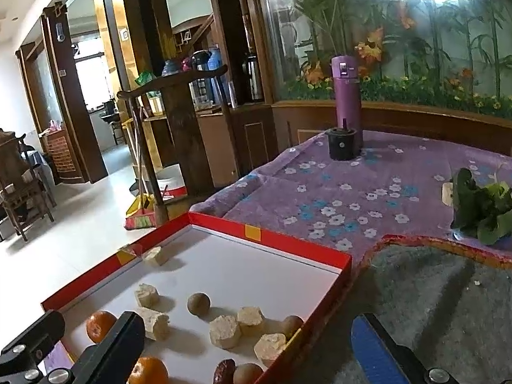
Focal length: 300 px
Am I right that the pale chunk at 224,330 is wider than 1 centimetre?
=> Yes.
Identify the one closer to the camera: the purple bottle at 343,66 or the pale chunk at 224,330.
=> pale chunk
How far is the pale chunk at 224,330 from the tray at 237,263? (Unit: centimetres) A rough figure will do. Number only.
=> 12
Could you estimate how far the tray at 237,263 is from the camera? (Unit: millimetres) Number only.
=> 356
